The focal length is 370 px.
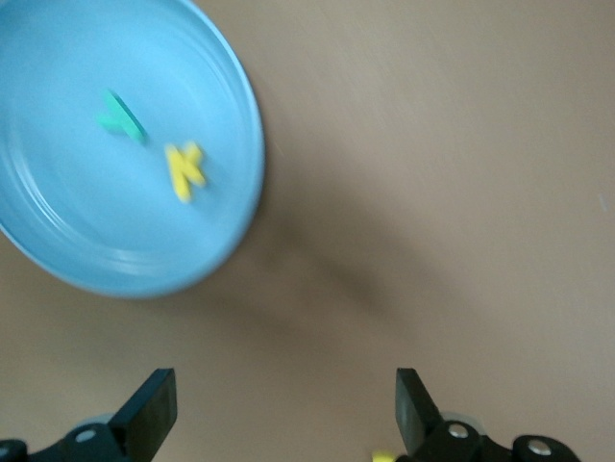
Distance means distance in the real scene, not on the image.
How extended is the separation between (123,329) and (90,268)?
0.202ft

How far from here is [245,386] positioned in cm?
29.4

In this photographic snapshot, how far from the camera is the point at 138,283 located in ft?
0.830

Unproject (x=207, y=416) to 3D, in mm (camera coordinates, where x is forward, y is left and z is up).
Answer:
(304, 85, -149)

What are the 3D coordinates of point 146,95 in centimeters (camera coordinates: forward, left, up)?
(23.7, 10.5, 8.9)

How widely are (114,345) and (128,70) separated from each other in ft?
0.672

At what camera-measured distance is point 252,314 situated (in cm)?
27.7

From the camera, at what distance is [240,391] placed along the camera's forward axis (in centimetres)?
29.5

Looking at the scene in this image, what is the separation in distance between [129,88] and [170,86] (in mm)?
28

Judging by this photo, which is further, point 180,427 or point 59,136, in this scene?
point 180,427

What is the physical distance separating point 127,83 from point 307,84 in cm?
11.5

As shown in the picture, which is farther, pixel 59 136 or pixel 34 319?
pixel 34 319

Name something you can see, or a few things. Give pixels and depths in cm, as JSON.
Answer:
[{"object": "blue plate", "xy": [77, 221], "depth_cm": 25.9}]

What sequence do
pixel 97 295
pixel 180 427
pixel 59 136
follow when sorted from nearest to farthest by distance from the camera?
pixel 59 136 → pixel 97 295 → pixel 180 427

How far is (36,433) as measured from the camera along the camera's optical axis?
324 millimetres

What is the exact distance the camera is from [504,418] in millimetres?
282

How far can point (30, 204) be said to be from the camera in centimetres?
25.5

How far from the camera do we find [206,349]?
288mm
